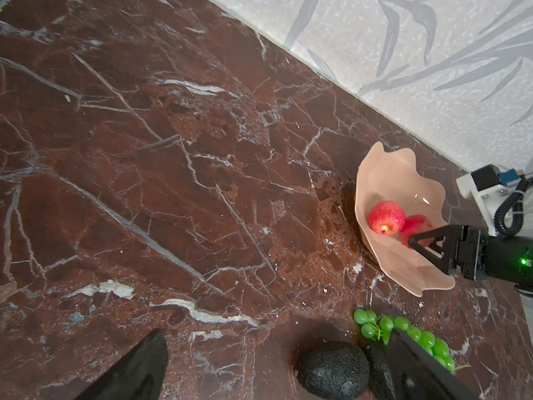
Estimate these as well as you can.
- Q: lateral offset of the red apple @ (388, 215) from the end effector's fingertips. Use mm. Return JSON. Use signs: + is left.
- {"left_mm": -187}
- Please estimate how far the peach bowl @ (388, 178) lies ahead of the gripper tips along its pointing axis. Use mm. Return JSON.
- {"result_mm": 371}
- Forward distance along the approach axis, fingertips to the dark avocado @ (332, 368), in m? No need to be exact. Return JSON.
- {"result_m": 0.10}
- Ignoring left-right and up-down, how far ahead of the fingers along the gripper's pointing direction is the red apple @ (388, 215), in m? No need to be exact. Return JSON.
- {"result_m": 0.28}
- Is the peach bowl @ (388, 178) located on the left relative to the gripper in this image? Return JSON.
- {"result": false}
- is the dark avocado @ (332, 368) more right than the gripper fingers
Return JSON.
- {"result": true}
